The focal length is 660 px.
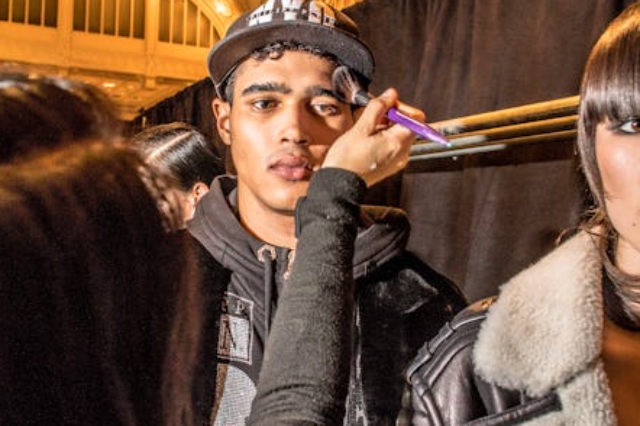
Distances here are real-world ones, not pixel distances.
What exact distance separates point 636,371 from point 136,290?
3.01 feet

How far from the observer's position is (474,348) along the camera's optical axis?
1.06 metres

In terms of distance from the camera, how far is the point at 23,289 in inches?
15.6

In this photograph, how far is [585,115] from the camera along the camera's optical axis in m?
1.04

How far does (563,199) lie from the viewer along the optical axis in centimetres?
232

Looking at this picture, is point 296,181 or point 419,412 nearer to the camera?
point 419,412

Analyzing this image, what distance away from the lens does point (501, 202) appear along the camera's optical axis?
8.14 ft

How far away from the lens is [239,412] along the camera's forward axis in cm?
115

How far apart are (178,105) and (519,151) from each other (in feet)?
14.4

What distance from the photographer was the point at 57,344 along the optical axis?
0.41 meters

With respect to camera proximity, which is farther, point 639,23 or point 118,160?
point 639,23

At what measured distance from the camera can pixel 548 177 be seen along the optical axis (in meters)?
2.37

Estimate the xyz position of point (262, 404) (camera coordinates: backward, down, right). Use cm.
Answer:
(-65, 19, -6)

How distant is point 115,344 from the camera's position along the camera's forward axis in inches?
17.2

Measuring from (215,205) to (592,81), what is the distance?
30.0 inches

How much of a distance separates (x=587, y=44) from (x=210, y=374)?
1.75 meters

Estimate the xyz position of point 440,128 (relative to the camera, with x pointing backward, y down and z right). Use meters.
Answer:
(-1.50, -0.19, 0.27)

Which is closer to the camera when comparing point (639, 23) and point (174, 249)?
point (174, 249)

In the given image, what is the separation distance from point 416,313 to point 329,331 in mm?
633

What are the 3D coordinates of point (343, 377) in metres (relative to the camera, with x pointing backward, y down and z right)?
(-0.67, 0.17, 0.02)

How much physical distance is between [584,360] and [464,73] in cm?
195

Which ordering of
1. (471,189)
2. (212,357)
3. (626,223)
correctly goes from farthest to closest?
1. (471,189)
2. (212,357)
3. (626,223)

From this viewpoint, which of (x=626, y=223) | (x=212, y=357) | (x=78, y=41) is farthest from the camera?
(x=78, y=41)
